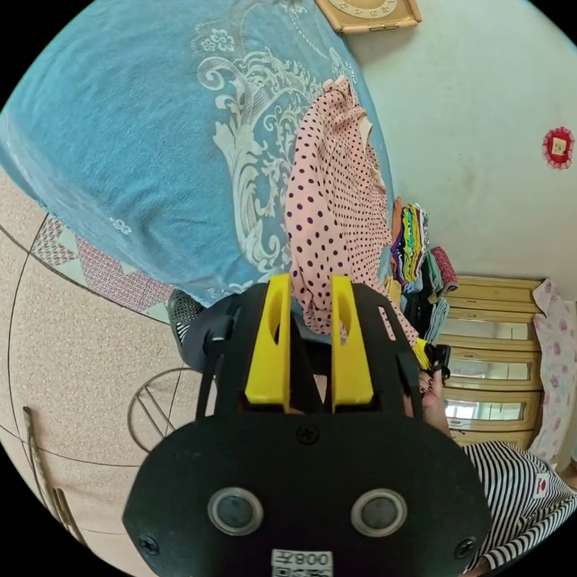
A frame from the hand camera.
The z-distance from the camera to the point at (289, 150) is 11 in.
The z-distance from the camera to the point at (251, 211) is 8 in.
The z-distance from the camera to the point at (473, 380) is 51 in.
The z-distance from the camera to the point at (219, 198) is 7 in.
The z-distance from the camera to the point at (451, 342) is 61 in.
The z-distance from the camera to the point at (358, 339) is 3 in.
